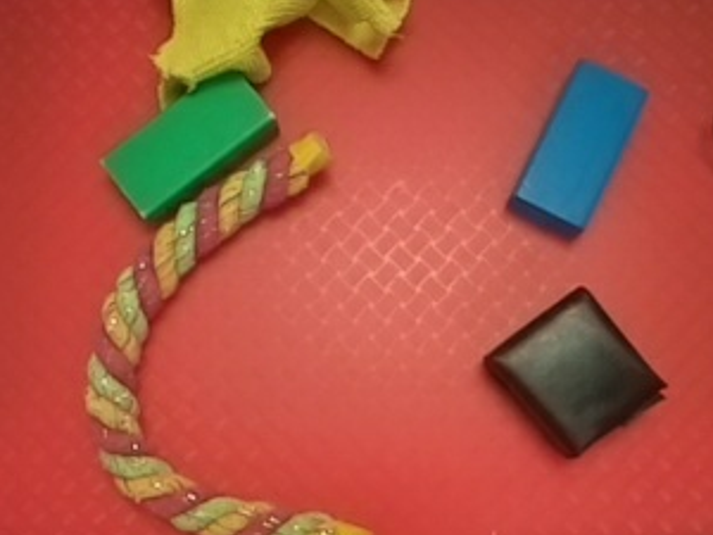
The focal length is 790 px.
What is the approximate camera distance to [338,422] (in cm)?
27.9

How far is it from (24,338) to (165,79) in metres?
0.106

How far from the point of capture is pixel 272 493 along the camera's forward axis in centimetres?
27.3

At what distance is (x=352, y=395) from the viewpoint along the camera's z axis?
0.281 meters

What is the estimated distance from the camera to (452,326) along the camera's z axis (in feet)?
0.938

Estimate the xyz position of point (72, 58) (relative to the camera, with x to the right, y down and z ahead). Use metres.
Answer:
(-0.108, -0.080, 0.312)

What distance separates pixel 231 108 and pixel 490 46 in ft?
0.332

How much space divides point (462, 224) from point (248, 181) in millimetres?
79

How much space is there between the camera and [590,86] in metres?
0.294

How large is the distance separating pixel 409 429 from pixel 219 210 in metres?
0.103

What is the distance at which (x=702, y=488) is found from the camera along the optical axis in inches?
10.71

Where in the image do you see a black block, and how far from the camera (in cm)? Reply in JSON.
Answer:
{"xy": [576, 369], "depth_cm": 26.9}

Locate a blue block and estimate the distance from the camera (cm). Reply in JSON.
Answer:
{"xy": [581, 148], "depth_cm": 28.9}

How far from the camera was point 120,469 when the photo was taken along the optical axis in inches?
10.60

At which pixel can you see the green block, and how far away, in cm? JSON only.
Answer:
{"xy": [191, 148], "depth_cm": 29.0}

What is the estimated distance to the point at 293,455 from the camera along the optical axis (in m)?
0.276

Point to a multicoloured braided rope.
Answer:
(117,364)

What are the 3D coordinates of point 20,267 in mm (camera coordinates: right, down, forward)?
(-124, -1, 293)
